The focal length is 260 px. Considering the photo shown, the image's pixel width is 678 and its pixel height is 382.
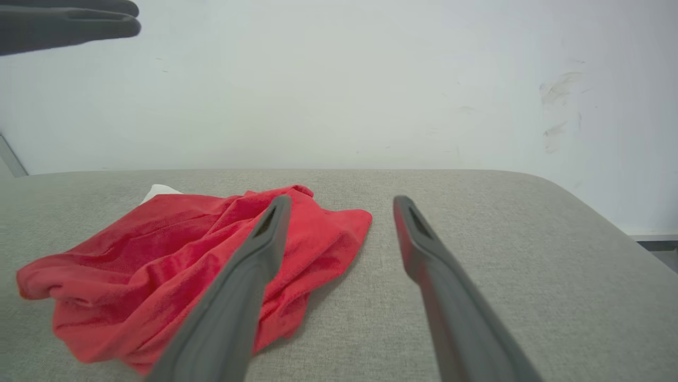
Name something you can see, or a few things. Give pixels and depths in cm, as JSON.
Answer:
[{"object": "garment", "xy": [159, 250], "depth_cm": 19.7}, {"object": "white wall", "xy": [339, 80], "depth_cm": 54.2}]

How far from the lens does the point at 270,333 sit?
0.177 m

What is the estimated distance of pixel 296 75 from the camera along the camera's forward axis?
54.2 cm

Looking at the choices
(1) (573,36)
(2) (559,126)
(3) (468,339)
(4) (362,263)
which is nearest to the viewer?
(3) (468,339)

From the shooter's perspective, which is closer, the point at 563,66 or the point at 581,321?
the point at 581,321

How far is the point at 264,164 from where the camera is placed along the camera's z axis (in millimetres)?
643

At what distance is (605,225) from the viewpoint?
1.026 ft

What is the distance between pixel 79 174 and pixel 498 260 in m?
0.707

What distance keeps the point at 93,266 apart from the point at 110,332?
0.182 feet

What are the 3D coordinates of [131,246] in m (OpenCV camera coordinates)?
(-0.155, 0.044, 0.191)

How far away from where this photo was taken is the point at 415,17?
48.1 cm

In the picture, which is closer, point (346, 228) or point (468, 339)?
point (468, 339)

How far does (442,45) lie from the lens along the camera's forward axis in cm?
50.0

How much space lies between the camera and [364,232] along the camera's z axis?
0.278 metres

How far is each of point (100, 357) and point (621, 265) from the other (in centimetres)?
44.8

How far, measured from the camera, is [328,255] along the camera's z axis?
220 mm

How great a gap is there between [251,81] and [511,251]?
55.3cm

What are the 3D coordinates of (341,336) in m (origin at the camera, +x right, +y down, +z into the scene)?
(0.004, 0.112, 0.196)
